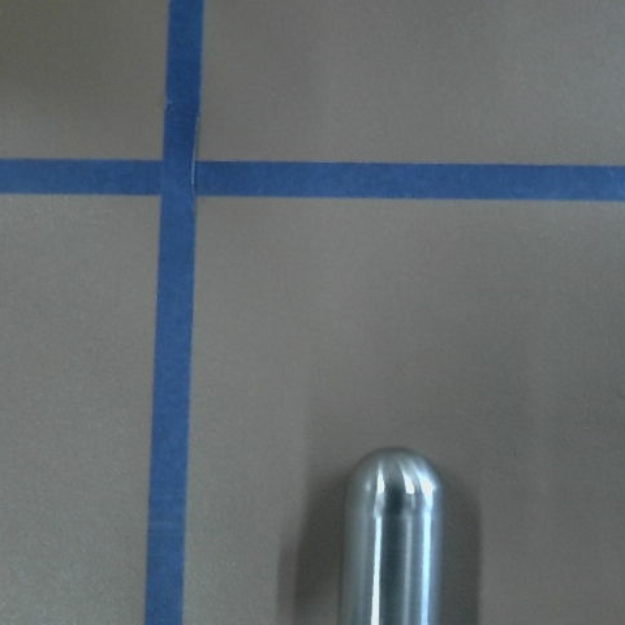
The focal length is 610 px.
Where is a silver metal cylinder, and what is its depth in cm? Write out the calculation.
Location: (391, 534)
Endpoints: (344, 535), (442, 540)
Size in pixels = √((442 − 344)² + (540 − 535)²) = 98 px
True size ≈ 2.4 cm
Depth = focal length × true size / size in pixels = 610 × 2.4 / 98 = 14.9 cm
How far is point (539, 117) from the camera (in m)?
0.166
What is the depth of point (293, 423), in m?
0.161
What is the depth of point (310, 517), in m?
0.160
